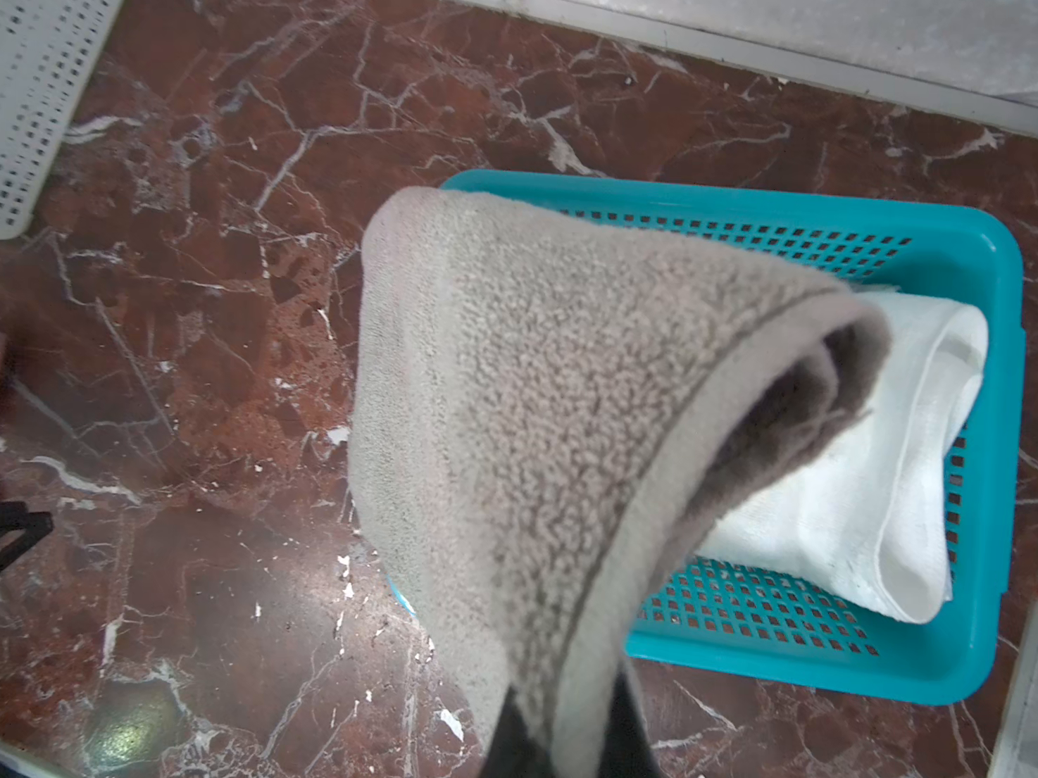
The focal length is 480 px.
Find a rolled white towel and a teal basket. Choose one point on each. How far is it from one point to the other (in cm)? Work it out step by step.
Rolled white towel: at (855, 466), depth ≈ 28.8 cm
Teal basket: at (817, 670), depth ≈ 27.4 cm
Offset in the image plane ≈ 11.1 cm
Depth offset = 28.8 - 27.4 = 1.4 cm
Total distance = √(offset in the image plane² + depth offset²) = √(11.1² + 1.4²) = 11.2 cm
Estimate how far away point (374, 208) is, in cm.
41.5
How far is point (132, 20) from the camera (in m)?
0.442
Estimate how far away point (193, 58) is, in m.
0.436
